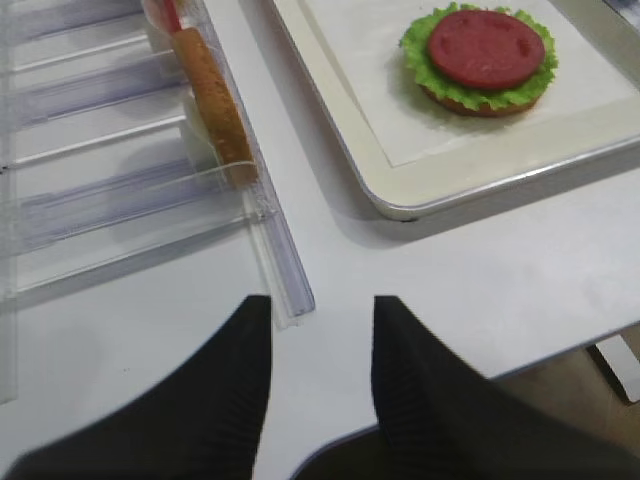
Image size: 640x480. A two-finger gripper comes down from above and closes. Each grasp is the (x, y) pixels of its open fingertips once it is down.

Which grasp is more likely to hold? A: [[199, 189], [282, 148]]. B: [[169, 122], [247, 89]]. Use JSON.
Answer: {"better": "B", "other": "misses"}

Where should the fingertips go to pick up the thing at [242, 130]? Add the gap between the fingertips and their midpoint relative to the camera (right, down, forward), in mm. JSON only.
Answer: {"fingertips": [[173, 122], [246, 91]], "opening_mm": 47, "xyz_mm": [-65, -65, 289]}

